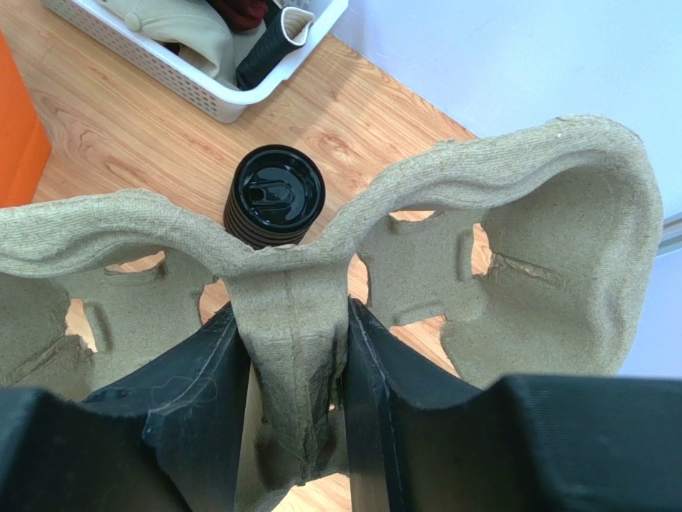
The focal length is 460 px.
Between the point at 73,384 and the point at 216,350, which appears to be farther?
the point at 73,384

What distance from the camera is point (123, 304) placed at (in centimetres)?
14.9

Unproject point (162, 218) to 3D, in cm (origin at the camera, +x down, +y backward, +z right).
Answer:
(-0.9, -10.7, -4.4)

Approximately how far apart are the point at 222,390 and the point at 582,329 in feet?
0.401

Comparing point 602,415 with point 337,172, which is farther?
point 337,172

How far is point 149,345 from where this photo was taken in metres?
0.159

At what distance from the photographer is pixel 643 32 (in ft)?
1.557

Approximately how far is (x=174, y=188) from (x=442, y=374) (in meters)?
0.463

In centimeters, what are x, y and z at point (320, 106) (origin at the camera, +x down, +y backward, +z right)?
(-19.4, -59.3, -2.9)

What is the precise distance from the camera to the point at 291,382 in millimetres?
122

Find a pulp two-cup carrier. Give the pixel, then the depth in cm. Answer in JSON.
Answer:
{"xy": [539, 214], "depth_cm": 15.7}

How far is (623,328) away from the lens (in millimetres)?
156

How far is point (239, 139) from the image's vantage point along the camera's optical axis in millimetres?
539

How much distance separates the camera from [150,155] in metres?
0.495

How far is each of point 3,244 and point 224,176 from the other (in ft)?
1.386

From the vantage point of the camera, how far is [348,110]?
0.606 m

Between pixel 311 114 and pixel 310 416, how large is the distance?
511 mm
